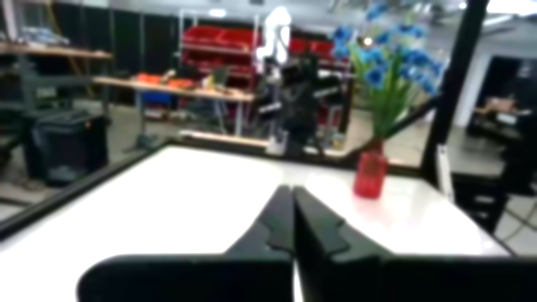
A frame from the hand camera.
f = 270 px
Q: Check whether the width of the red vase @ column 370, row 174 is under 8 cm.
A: Yes
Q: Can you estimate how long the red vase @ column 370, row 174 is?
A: 12.9 cm
